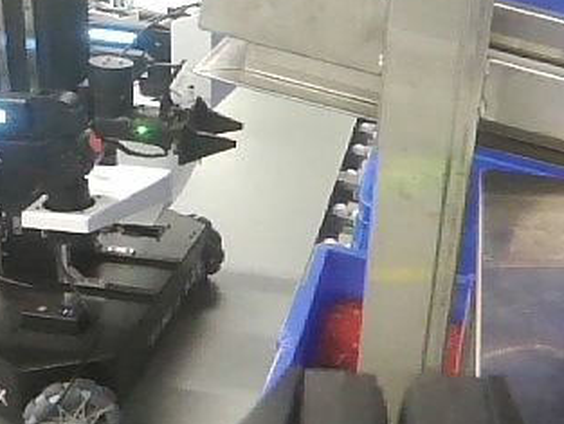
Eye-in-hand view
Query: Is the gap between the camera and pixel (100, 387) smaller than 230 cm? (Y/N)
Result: Y.
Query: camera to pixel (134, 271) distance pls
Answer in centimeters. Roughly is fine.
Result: 168 cm.
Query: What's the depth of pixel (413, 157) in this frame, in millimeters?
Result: Looks like 575 mm.
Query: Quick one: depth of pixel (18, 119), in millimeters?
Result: Estimated at 1189 mm.
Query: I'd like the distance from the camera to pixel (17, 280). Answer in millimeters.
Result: It's 1592 mm away.
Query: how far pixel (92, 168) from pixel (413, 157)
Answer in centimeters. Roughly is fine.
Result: ~81 cm
